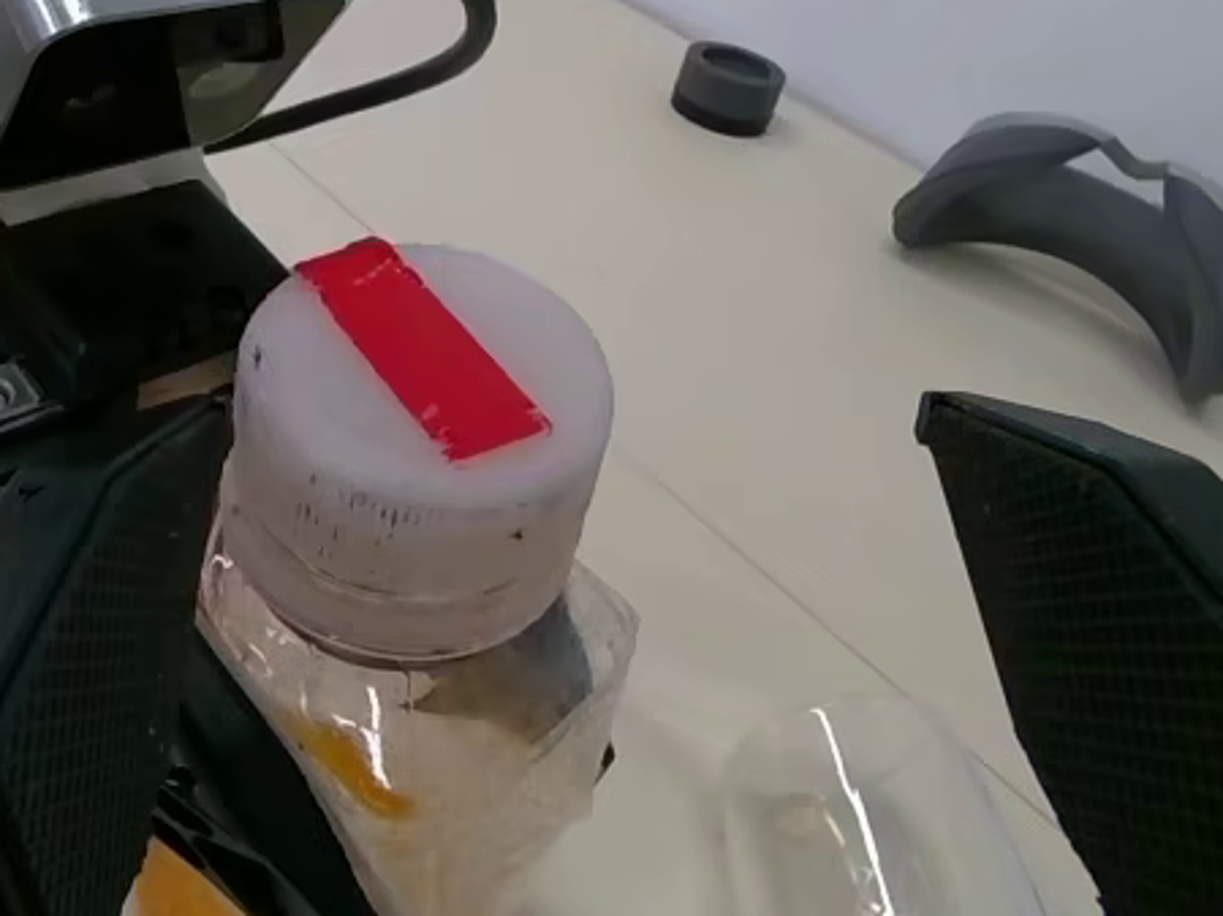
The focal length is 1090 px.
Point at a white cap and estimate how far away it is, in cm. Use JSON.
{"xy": [390, 547], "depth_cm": 10.5}
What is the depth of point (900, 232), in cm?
52.5
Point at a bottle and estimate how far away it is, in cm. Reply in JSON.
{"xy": [403, 607], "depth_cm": 11.2}
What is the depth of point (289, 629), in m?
0.119
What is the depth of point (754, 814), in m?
0.268
